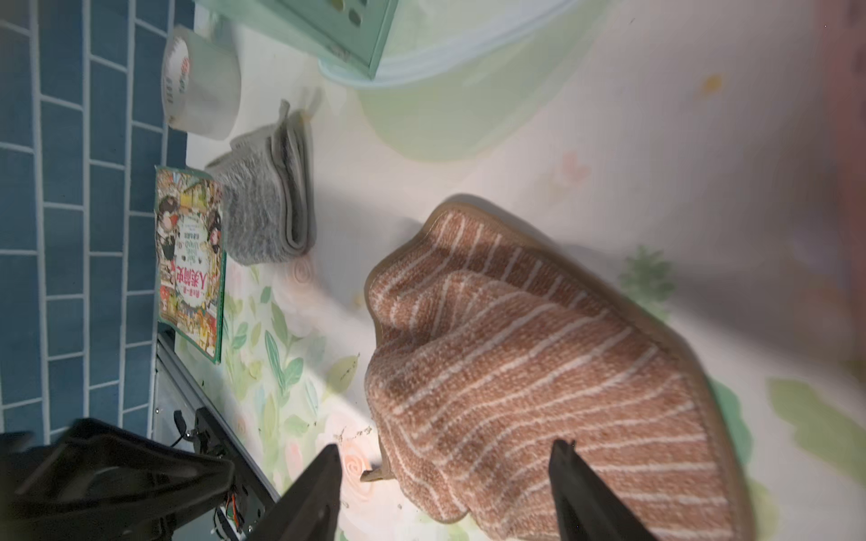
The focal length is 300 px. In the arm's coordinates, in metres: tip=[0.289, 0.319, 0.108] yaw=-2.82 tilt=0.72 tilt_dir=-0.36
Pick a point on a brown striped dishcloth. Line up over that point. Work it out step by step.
Brown striped dishcloth: pixel (518, 357)
Going straight down, the gripper lands at: (499, 399)
Gap right in the picture ≈ 0.008 m
Gap up in the picture ≈ 0.018 m
Picture right, in the arm's axes = (cos(yaw), sin(yaw)) = (cos(-2.82), sin(-2.82)) = (-0.949, -0.316)
Picture up, in the arm's axes = (-sin(yaw), cos(yaw)) = (0.316, -0.949)
Move = gap right × picture right + gap up × picture up = 0.008 × (-0.949, -0.316) + 0.018 × (0.316, -0.949) = (-0.002, -0.020) m
New position = tip + move = (0.289, 0.319) + (-0.002, -0.020) = (0.287, 0.299) m
Length of the move = √((-0.002)² + (-0.020)²) = 0.02010 m
Lined up before moving (within 0.02 m)? 0.02010 ≥ 0.02, so no
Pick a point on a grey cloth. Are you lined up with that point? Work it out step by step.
Grey cloth: pixel (260, 175)
Going straight down, the gripper lands at: (499, 399)
Gap right in the picture ≈ -0.258 m
Gap up in the picture ≈ 0.137 m
Picture right, in the arm's axes = (cos(yaw), sin(yaw)) = (cos(-2.82), sin(-2.82)) = (-0.949, -0.316)
Picture up, in the arm's axes = (-sin(yaw), cos(yaw)) = (0.316, -0.949)
Move = gap right × picture right + gap up × picture up = -0.258 × (-0.949, -0.316) + 0.137 × (0.316, -0.949) = (0.288, -0.048) m
New position = tip + move = (0.289, 0.319) + (0.288, -0.048) = (0.577, 0.271) m
Length of the move = √(0.288² + (-0.048)²) = 0.292 m
Lined up (within 0.02 m)? 0.292 ≥ 0.02, so no
